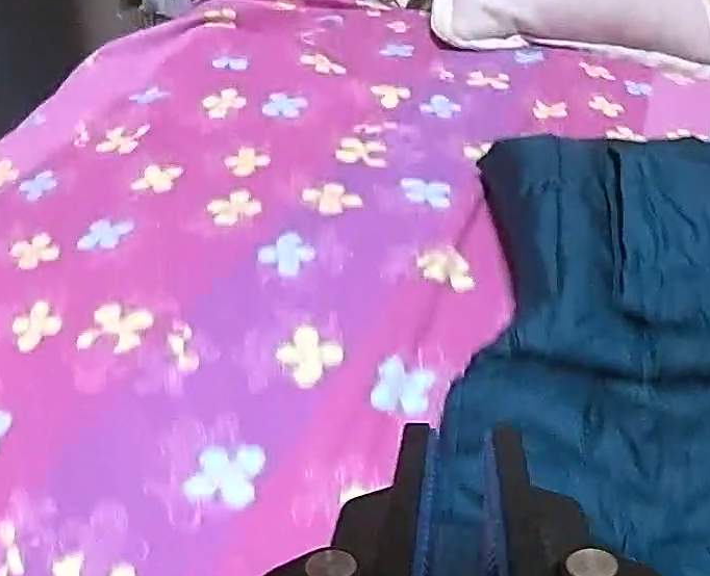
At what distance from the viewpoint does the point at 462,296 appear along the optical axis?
392 millimetres

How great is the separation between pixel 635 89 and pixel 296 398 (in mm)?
531

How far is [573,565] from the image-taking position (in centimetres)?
7.4

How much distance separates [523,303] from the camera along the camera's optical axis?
13.53 inches

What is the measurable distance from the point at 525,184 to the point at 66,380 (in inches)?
12.05

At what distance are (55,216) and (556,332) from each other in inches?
14.89

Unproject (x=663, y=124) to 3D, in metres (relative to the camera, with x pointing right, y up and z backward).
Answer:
(0.306, 0.167, -0.574)

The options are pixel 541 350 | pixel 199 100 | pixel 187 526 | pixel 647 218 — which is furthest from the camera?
pixel 199 100

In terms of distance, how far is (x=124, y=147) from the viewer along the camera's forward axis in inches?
21.06

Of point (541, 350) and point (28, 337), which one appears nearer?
point (541, 350)

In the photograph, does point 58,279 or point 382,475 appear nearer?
point 382,475

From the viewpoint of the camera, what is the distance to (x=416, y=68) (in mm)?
654

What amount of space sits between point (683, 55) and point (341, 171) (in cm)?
53.2

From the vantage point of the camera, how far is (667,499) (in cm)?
25.5

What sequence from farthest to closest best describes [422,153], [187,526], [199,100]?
1. [199,100]
2. [422,153]
3. [187,526]

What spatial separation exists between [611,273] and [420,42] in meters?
0.476

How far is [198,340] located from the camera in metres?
0.369

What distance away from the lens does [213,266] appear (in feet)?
1.368

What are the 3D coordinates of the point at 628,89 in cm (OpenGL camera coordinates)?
(29.6, 22.1, -63.6)

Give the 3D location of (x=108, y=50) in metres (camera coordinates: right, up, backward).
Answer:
(-0.271, 0.247, -0.616)

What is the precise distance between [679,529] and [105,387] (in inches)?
12.02

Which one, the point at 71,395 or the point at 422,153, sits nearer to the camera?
the point at 71,395

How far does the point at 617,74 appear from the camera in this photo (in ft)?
2.186
